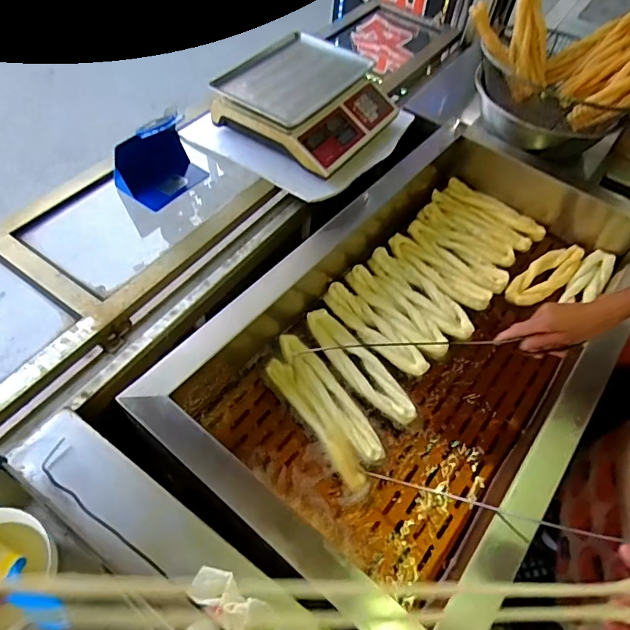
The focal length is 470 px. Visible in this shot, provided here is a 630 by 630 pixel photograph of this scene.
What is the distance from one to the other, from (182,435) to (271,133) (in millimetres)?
645

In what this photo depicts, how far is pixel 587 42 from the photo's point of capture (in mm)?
1144

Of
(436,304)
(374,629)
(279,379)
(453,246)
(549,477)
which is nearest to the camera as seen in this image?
(374,629)

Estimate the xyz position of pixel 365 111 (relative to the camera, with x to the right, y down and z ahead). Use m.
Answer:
(0.113, -0.460, 1.067)

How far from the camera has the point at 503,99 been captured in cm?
106.7

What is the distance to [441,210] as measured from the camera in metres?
1.113

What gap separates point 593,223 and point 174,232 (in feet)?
3.187

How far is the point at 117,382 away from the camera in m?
0.779

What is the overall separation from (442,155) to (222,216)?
1.835 ft

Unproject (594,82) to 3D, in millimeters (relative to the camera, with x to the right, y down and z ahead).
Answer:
(636, -529, 1073)

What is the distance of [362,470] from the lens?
76.9 cm

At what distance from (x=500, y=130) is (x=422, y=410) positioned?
0.700 meters

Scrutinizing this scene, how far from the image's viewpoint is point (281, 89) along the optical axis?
1023 millimetres

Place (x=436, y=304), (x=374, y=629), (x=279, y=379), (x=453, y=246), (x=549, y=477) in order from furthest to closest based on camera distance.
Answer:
(x=453, y=246) → (x=436, y=304) → (x=279, y=379) → (x=549, y=477) → (x=374, y=629)

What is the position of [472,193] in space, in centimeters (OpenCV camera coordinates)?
(38.3, -29.4, 114.4)

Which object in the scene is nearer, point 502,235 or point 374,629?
point 374,629

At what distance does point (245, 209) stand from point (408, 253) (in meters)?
0.367

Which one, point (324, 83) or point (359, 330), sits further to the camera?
point (324, 83)

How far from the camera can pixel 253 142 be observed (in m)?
1.022

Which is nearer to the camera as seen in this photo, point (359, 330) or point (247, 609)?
point (247, 609)

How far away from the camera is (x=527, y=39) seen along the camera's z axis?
3.608 ft

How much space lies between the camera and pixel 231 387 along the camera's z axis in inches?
33.21

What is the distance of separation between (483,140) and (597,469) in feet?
2.468
